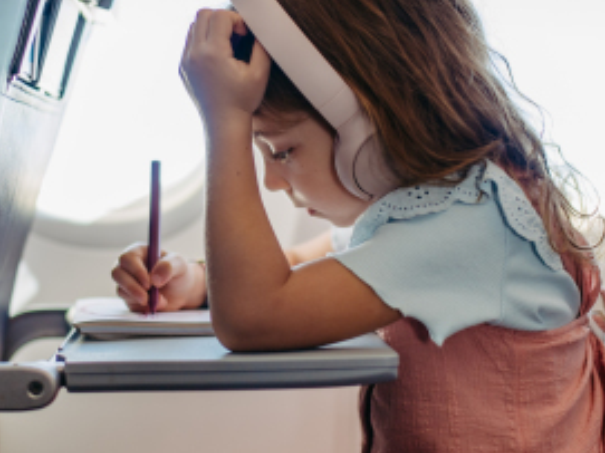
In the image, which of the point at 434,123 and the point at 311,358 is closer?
the point at 311,358

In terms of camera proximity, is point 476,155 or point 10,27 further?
point 476,155

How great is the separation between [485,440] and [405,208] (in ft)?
0.81

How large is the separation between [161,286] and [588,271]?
0.52m

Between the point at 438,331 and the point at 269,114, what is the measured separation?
0.98 feet

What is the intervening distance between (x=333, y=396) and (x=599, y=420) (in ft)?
2.82

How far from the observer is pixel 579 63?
1.87 metres

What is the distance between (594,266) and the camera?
94 centimetres

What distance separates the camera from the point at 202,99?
2.82 feet

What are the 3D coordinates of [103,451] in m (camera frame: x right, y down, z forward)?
(-0.42, 0.48, 1.72)

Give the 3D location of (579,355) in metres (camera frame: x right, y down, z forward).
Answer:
(0.30, 0.14, 0.95)

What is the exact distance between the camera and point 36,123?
0.95m

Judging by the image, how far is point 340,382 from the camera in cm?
64

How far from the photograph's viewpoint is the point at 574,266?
36.3 inches

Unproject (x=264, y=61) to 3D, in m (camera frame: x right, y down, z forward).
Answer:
(-0.04, -0.17, 0.86)

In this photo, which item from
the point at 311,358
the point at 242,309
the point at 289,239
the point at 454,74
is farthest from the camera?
the point at 289,239

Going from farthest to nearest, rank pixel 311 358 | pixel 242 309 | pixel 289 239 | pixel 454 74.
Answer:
pixel 289 239 > pixel 454 74 > pixel 242 309 > pixel 311 358

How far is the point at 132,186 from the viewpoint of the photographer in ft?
5.63

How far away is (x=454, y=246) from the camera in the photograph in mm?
827

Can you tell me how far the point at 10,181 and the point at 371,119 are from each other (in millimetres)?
402

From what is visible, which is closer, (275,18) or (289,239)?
(275,18)

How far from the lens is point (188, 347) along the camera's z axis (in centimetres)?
71

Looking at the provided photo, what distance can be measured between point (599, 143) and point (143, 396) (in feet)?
3.71
